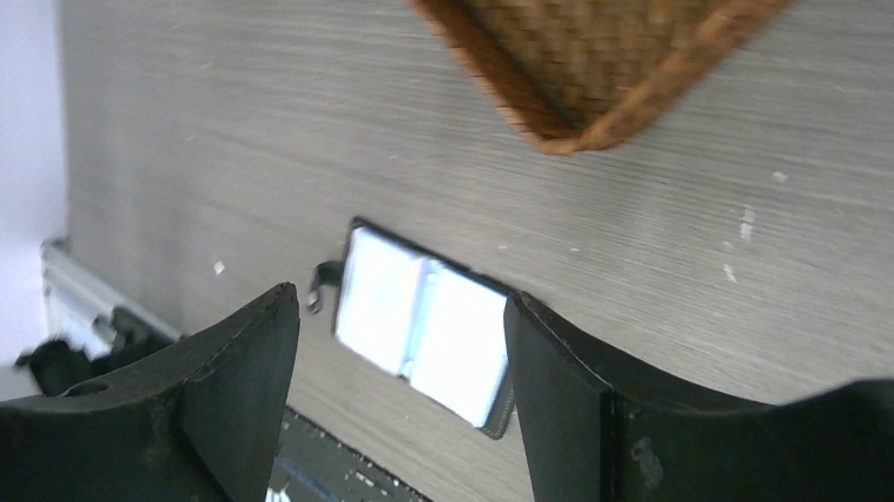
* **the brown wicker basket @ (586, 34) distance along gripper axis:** 17.0 centimeters
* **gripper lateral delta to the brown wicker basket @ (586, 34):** right 9.5 centimeters
